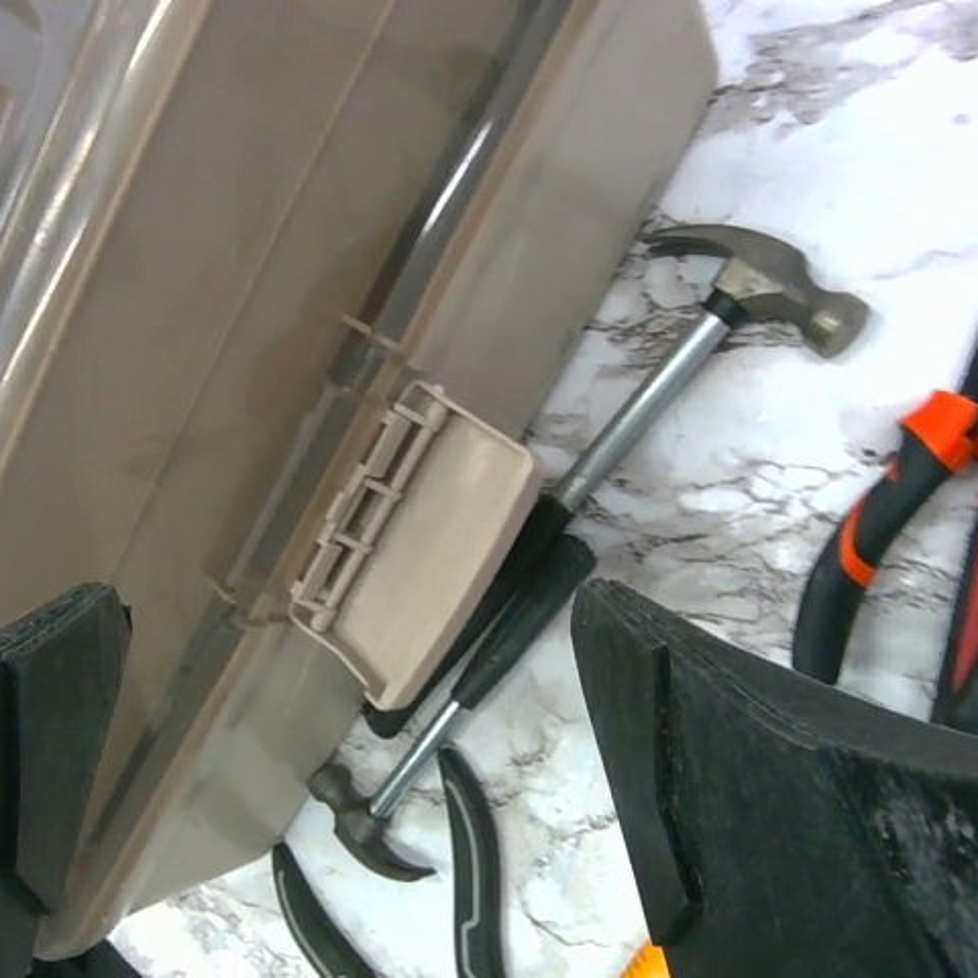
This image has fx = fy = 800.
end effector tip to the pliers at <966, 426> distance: 19.3 cm
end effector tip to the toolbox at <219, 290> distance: 10.9 cm
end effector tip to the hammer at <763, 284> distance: 19.9 cm
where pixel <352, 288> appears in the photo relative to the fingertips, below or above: above
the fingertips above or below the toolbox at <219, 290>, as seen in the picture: below
